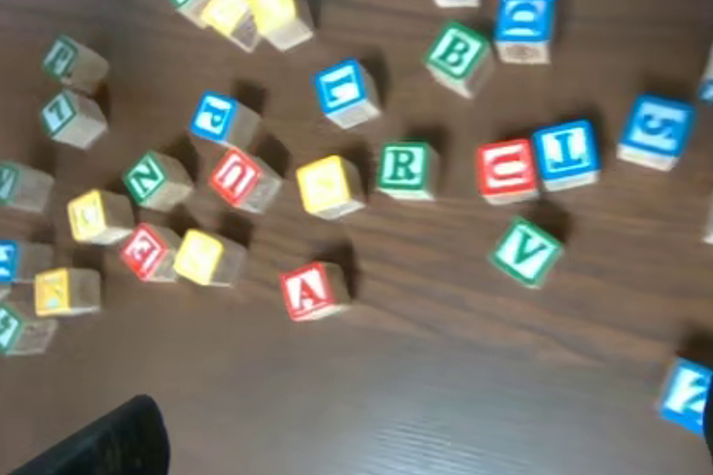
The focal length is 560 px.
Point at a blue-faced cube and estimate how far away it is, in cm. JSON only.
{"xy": [523, 25], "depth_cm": 32.8}
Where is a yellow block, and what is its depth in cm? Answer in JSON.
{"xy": [202, 249], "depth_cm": 37.1}
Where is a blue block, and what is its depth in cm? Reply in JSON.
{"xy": [686, 394], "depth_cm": 27.8}
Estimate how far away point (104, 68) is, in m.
0.455
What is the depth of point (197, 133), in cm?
38.6
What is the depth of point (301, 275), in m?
0.348
